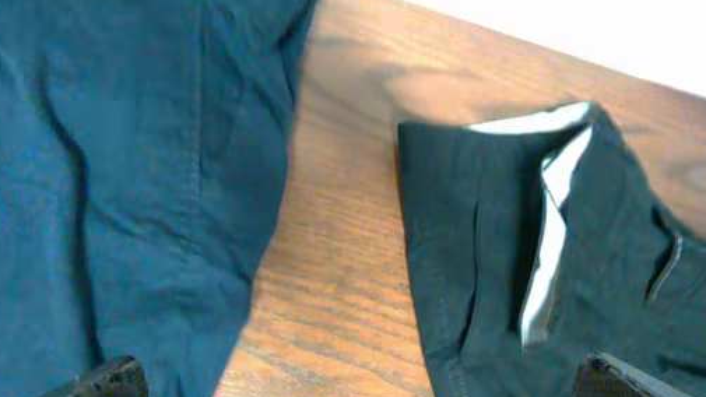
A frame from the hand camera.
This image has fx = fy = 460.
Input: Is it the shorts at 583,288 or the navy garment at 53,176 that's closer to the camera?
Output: navy garment
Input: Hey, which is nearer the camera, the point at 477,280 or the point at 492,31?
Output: point at 477,280
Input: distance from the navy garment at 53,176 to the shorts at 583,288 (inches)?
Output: 15.2
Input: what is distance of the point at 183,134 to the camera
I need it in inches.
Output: 11.3
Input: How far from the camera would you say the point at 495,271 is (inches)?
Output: 14.2
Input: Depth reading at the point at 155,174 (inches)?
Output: 10.9
